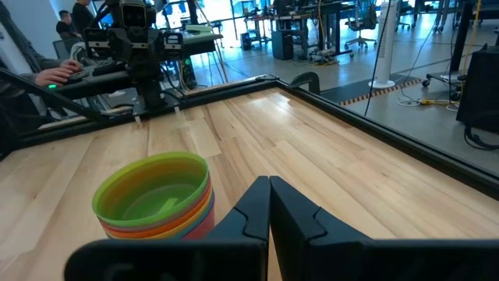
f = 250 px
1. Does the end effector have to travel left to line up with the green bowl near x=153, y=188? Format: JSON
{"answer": true}
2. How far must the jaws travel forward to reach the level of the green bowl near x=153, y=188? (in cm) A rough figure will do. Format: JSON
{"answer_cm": 18}
